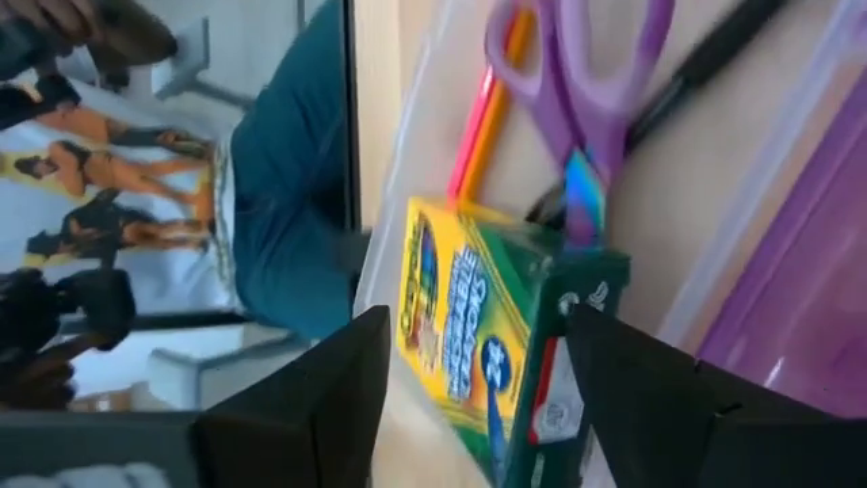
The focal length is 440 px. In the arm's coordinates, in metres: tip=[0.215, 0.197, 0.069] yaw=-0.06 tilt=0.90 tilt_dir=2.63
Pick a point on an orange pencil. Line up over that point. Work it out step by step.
Orange pencil: at (491, 111)
Where the gripper would land: (516, 313)
Offset right in the image ≈ -0.055 m
Offset up in the image ≈ 0.077 m
Image right, in the arm's axes = (cos(yaw), sin(yaw)) = (cos(-0.06), sin(-0.06)) = (0.998, -0.060)
Image up, in the arm's axes = (-sin(yaw), cos(yaw)) = (0.060, 0.998)
Move = offset right × image right + offset up × image up = -0.055 × (0.998, -0.060) + 0.077 × (0.060, 0.998) = (-0.050, 0.080) m
Target = tip + move = (0.215, 0.197) + (-0.050, 0.080) = (0.165, 0.277) m
Length of the move = √((-0.050)² + 0.080²) = 0.094 m
Lined up already (within 0.02 m)? 0.094 ≥ 0.02, so no
